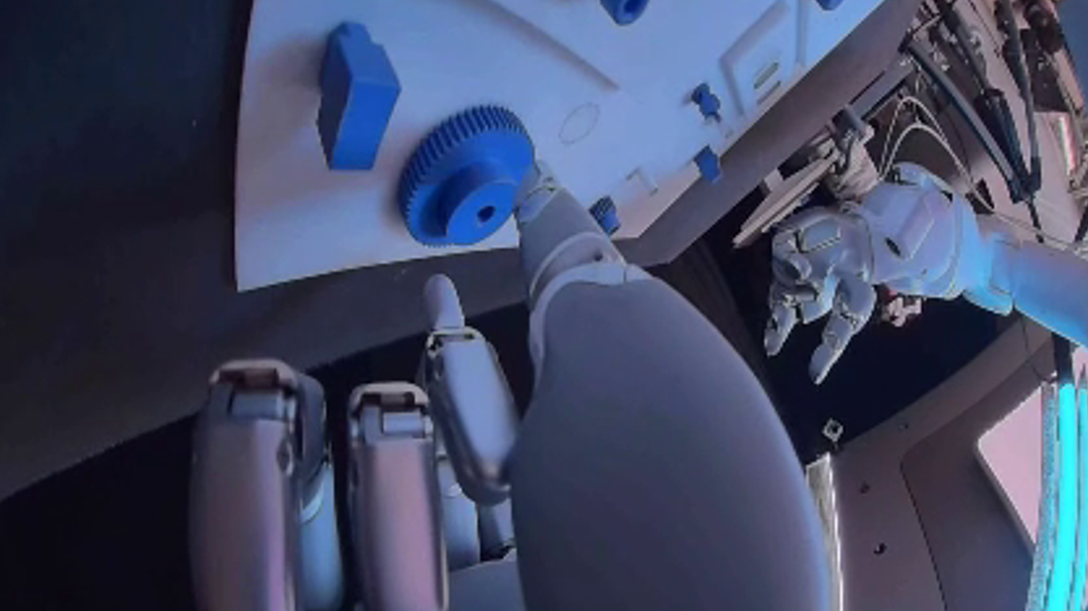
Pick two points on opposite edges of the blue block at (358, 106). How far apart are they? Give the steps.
True size ≈ 3.1 cm
Edge pixels: (355, 171), (362, 28)
Apparent size = sqrt((362 - 355)^2 + (171 - 28)^2) = 143 px
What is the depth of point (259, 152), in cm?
8.5
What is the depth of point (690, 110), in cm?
20.7
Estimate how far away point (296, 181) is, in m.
0.103
